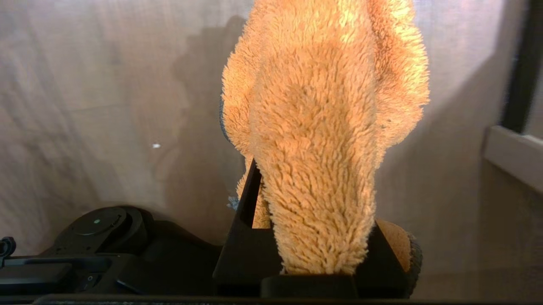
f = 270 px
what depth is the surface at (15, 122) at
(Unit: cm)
It's roughly 48.1 centimeters from the lens.
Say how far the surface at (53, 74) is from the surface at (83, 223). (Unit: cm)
That's roughly 25.1 centimeters.
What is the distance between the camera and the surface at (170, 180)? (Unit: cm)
I'd say 52.1 centimeters.
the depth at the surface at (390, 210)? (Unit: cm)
Roughly 54.8 centimeters.
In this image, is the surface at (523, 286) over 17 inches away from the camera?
Yes
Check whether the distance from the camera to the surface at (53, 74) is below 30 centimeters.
No
